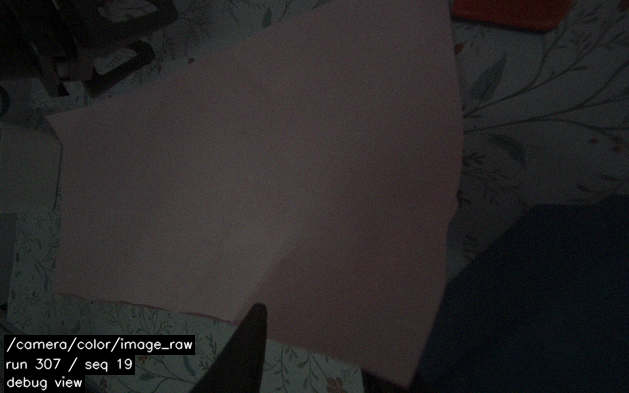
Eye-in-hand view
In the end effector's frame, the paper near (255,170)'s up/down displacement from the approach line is 0.7 cm up.
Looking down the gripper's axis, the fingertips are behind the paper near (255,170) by 14.0 cm.
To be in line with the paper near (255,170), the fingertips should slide 5.4 cm left.
